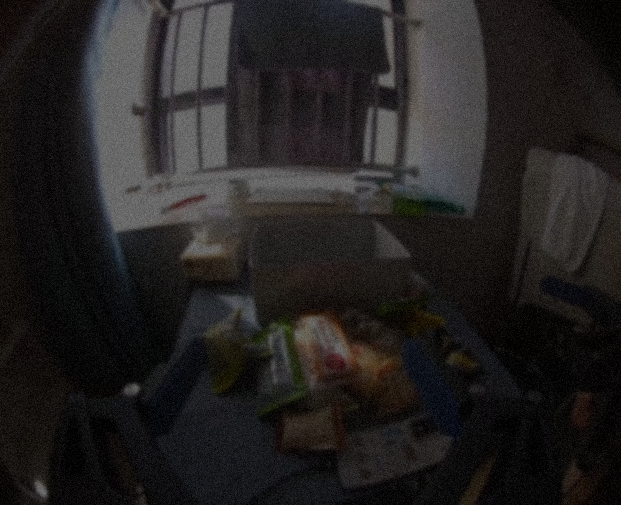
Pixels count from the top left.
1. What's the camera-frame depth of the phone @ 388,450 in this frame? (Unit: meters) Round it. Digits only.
0.21
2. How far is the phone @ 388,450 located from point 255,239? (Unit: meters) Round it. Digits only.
0.44
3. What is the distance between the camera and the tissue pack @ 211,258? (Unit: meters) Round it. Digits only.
0.49
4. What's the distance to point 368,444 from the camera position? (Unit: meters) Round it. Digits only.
0.22
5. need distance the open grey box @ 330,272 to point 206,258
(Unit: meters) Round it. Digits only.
0.28
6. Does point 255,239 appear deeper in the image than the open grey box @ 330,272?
yep
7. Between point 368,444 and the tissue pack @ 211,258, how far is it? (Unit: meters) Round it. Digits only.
0.46
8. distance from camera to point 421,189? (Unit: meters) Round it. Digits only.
0.93
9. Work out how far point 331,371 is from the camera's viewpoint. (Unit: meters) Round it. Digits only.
0.27
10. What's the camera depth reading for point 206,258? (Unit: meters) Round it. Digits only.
0.49
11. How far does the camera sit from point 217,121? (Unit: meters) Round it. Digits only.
0.80
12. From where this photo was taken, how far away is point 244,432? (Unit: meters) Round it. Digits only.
0.24
